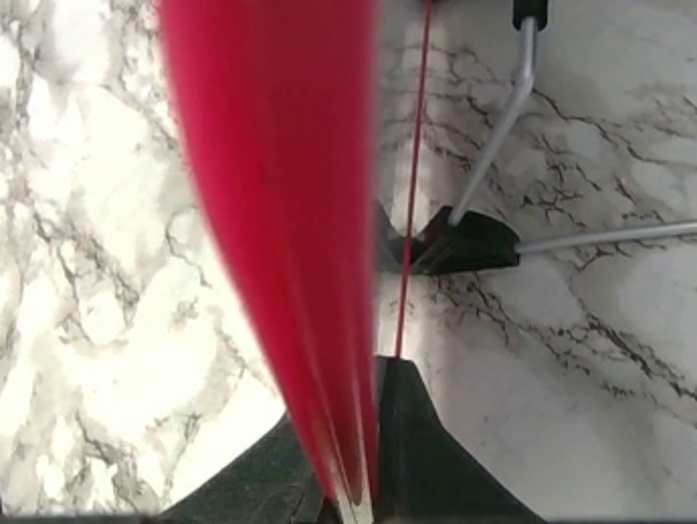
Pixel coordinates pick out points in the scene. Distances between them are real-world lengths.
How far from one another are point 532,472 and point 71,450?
0.246m

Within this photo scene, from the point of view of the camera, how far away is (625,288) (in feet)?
0.977

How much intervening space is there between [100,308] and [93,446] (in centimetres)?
7.7

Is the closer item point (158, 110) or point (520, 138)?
point (520, 138)

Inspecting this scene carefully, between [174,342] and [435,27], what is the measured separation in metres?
0.206

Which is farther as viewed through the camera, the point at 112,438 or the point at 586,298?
the point at 112,438

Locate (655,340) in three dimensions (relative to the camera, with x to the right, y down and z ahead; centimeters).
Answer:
(11.3, 2.9, 28.4)

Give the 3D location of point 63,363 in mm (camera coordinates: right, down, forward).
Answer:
(-156, 56, 445)

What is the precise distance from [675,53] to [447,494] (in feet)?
0.965

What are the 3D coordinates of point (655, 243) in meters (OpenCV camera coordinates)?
(0.118, -0.007, 0.298)

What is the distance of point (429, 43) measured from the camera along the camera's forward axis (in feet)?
1.301

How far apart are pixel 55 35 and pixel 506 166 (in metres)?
0.386

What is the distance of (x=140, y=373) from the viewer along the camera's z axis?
412 millimetres

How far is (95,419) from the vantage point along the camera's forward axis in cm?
41.5

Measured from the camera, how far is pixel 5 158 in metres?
0.555

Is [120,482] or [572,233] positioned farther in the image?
[120,482]

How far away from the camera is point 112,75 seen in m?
0.527

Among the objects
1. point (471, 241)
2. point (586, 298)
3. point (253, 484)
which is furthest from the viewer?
point (471, 241)

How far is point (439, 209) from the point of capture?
13.93 inches

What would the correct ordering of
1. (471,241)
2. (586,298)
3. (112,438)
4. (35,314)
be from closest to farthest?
(586,298) → (471,241) → (112,438) → (35,314)

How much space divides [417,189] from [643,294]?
0.117 metres

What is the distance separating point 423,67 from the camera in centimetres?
39.3

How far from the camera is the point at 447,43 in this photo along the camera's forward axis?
39.1 cm
